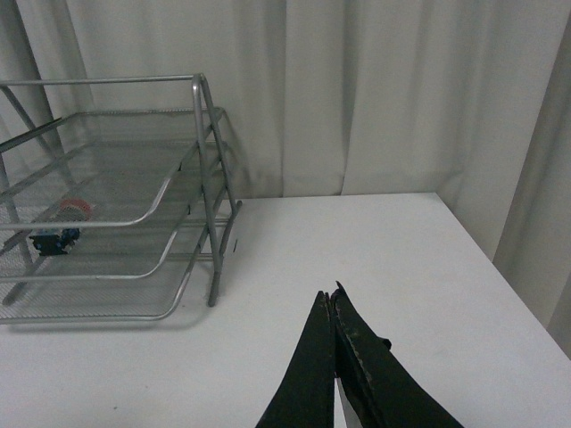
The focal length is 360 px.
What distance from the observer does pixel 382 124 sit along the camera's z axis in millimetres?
614

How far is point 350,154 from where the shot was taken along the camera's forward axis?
64.3 centimetres

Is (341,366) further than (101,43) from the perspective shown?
No

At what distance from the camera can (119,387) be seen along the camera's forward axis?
364 millimetres

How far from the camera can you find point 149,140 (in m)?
0.632

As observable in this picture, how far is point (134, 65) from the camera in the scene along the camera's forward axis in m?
0.563

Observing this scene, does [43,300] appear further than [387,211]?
No

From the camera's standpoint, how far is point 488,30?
0.540 m

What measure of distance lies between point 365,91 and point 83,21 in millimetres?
445

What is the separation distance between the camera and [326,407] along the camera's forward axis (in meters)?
0.060

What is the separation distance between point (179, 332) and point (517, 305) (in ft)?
1.378

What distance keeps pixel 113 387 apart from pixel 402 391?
38.9 cm

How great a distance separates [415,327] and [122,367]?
335 mm

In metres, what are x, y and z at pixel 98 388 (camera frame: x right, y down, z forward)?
(-0.194, 0.176, 0.365)

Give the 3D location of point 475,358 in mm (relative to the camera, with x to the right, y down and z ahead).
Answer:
(204, 150, 379)

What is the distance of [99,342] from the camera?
0.414m

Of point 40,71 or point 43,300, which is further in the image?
point 40,71
